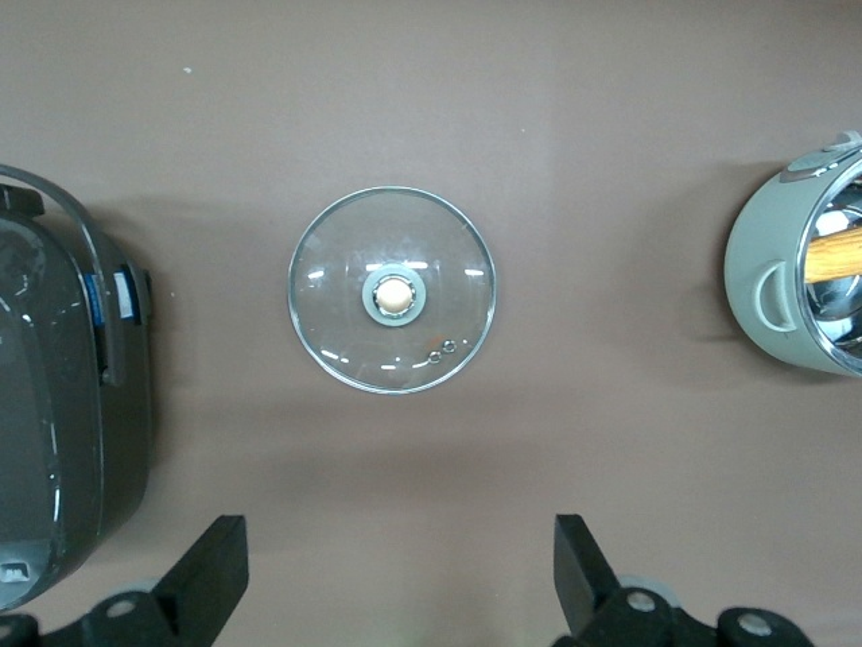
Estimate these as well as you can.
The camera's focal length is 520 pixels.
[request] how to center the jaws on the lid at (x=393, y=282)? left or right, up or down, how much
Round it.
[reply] Lining the jaws up with the lid at (x=393, y=282) requires a translation of 3 centimeters left and 8 centimeters up.
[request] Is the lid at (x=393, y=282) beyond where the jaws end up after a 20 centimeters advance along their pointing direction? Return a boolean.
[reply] true
